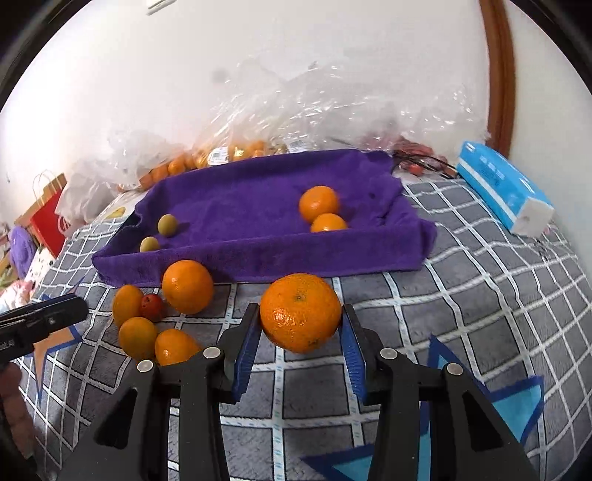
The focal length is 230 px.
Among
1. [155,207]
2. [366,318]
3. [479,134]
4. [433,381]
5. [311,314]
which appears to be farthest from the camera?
[479,134]

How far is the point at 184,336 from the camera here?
12.7 centimetres

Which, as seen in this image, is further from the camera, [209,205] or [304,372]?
[209,205]

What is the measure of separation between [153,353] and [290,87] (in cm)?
46.1

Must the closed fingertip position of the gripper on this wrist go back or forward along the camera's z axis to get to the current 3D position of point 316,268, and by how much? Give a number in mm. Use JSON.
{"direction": "forward", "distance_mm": 47}

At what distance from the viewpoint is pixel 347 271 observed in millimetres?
176

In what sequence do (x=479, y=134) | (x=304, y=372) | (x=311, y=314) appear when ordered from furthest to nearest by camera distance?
(x=479, y=134)
(x=304, y=372)
(x=311, y=314)

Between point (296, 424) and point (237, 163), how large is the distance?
0.335 metres

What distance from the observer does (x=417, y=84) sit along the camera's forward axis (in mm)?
345

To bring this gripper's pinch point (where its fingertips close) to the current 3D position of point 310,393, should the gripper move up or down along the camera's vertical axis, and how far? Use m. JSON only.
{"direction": "down", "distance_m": 0.043}

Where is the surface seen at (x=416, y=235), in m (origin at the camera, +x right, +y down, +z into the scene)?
(0.092, -0.013, 0.164)

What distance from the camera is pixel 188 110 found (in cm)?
41.4

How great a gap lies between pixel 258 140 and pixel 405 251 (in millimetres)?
358

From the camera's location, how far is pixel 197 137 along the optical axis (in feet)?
1.427

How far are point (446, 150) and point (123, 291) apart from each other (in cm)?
52.6

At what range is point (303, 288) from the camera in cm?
10.8

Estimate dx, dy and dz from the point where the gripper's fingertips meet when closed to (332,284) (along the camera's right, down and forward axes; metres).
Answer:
(0.024, -0.011, 0.047)

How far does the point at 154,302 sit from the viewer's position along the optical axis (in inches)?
6.16

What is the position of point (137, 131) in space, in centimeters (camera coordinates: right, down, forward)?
(-32.4, -23.9, 31.8)

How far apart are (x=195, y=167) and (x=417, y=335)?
505 millimetres

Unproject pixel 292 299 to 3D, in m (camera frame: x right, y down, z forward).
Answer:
(-0.004, 0.022, 0.103)

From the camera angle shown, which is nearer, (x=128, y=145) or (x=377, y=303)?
(x=377, y=303)

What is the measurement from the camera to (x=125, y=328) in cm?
12.6

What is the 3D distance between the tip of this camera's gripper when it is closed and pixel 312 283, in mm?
28

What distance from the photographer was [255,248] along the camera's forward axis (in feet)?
0.554

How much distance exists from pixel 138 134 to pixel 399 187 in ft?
1.514

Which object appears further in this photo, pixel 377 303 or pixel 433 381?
pixel 377 303
